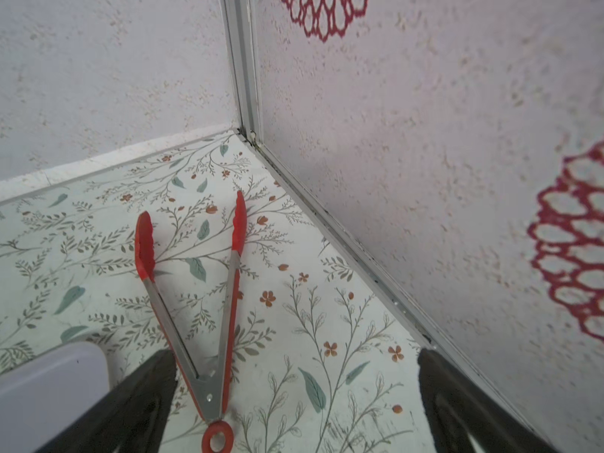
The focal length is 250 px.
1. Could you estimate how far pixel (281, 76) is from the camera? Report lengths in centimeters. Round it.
Approximately 39 cm
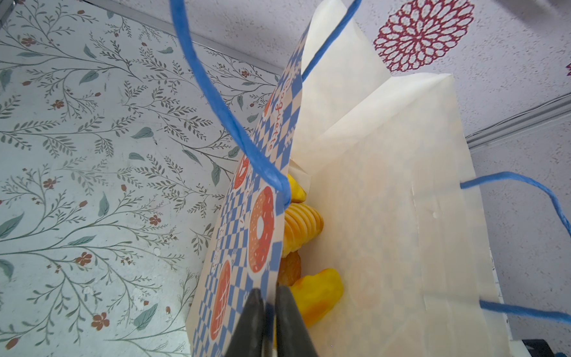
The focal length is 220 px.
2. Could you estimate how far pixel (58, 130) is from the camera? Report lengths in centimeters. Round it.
Approximately 29 cm
